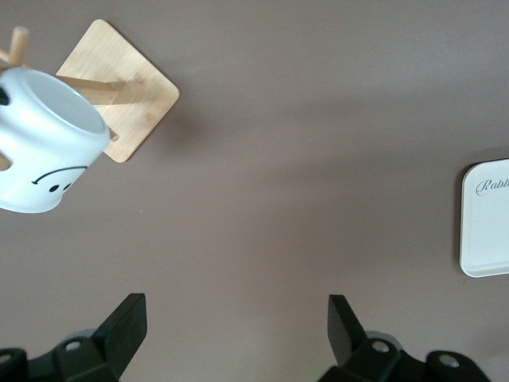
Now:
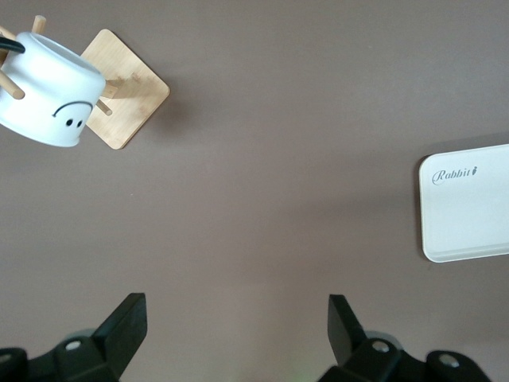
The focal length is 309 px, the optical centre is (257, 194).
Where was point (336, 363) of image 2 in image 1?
on the gripper
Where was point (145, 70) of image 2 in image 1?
[151, 70]
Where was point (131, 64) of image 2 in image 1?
[133, 63]
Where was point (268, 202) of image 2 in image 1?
[293, 217]
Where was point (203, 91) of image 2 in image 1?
[218, 94]
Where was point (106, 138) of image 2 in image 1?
[109, 149]
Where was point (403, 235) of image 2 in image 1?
[439, 249]
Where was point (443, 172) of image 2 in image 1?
[489, 182]
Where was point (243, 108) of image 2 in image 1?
[266, 113]
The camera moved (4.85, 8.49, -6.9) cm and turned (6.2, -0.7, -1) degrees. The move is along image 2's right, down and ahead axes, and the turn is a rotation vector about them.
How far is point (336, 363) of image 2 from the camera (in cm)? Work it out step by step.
In image 1: it moves with the camera, so can't triangulate
Depth by eye ≈ 67.2 cm
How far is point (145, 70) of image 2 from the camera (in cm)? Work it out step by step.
In image 1: (151, 70)
Lens distortion: small
Without the rotation = (151, 70) rotated by (-6.2, 0.7, 1) degrees = (161, 106)
Parallax in y = 106 - 70 = 36 px
Pixels from centre = 106 - 194 = -88 px
Depth = (focal length * move down - pixels from centre * move ahead) / parallax = (309 * 8.49 - (-88) * (-6.9)) / 36 = (2623.41 - 607.2) / 36 = 2016.21 / 36 = 56.0 cm
